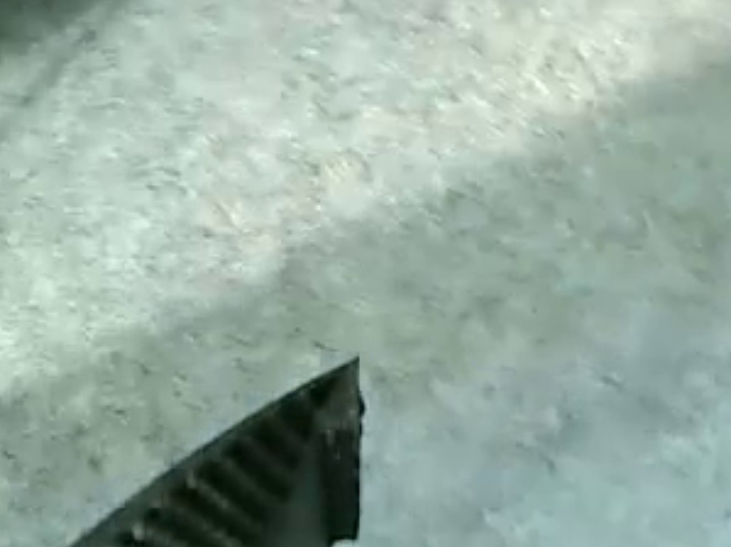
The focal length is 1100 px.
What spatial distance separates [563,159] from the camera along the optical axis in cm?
20.5

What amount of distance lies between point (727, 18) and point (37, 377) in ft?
0.507

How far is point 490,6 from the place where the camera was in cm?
21.1

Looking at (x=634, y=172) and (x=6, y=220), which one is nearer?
(x=634, y=172)

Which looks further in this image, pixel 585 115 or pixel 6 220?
pixel 6 220

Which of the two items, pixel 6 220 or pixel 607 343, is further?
pixel 6 220

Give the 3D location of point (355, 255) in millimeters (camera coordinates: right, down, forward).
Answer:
(-2, -4, 215)

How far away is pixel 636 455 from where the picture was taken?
0.647 feet

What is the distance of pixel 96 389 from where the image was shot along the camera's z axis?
22.9 cm

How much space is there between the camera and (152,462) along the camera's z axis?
0.224 meters

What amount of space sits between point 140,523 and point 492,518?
0.109m

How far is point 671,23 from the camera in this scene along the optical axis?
0.201 m

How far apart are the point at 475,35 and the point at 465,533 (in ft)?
0.310

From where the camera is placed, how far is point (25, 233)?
237 millimetres

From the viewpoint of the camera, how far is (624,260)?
0.200 meters

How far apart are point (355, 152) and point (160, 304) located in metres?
0.051

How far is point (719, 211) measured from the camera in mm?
196

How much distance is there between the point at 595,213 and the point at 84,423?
11.2cm

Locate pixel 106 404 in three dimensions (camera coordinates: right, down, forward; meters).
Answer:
(-0.053, 0.027, 0.228)

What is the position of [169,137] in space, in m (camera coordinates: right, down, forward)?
(-0.040, -0.028, 0.229)
